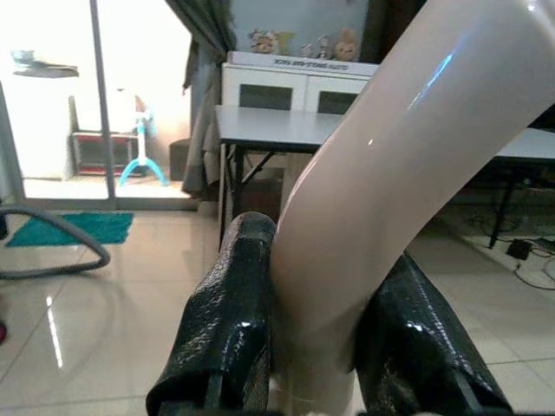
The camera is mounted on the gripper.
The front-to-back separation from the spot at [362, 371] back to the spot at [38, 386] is 82.3 centimetres.
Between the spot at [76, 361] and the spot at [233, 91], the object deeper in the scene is the spot at [233, 91].
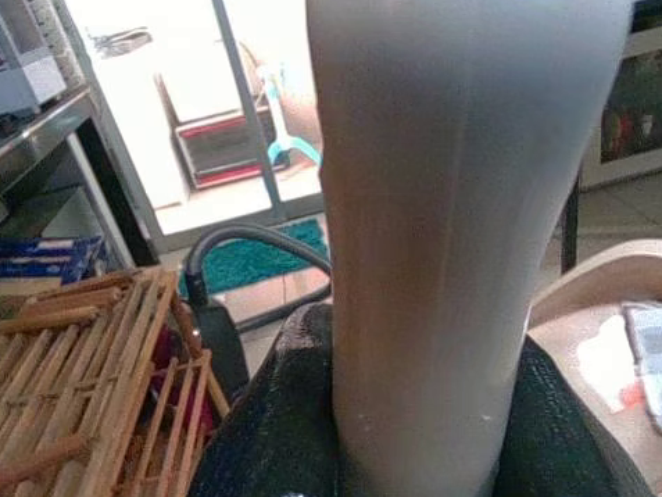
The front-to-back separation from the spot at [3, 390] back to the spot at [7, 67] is 42.7 centimetres.
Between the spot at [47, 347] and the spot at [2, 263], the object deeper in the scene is the spot at [2, 263].
